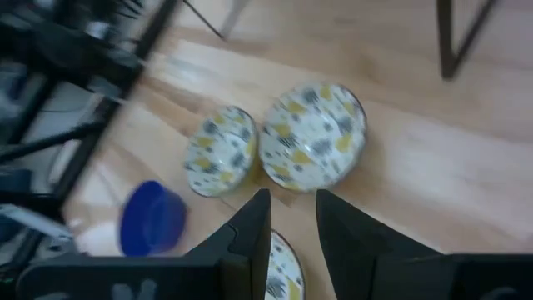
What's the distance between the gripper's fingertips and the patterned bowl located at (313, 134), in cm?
22.4
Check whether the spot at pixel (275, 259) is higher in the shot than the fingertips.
no
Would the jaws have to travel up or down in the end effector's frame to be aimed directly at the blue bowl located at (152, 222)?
down
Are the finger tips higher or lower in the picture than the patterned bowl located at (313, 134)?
lower
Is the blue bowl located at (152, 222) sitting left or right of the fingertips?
left
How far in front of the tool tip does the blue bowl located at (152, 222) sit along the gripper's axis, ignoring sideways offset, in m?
0.289
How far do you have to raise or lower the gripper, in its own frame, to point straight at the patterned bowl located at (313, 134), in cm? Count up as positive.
-3.9
